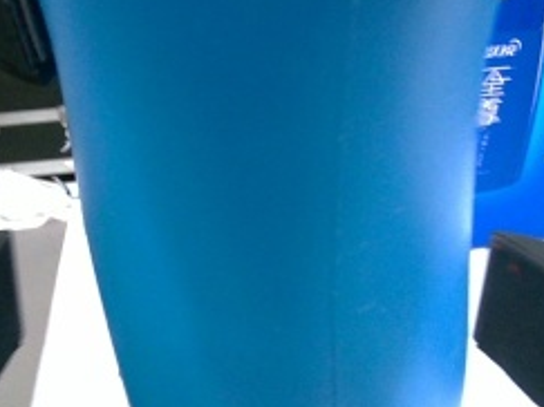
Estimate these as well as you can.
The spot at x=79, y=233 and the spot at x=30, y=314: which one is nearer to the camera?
Comparing the spot at x=79, y=233 with the spot at x=30, y=314, the nearer to the camera is the spot at x=79, y=233.
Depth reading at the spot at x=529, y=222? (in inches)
The distance between the lens and the spot at x=529, y=222 is 13.7 inches.
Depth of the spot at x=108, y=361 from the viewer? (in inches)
The camera is separated from the spot at x=108, y=361 by 9.8 inches.
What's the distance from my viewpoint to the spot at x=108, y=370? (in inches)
The spot at x=108, y=370 is at a depth of 9.5 inches.
